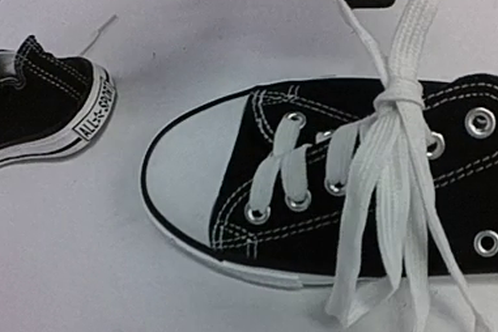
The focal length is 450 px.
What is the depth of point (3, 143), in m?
0.265
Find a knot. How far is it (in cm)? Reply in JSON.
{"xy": [404, 89], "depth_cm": 12.6}
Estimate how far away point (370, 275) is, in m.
0.157
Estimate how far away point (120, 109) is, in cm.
26.6
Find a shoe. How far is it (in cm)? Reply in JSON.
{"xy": [29, 105], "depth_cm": 24.7}
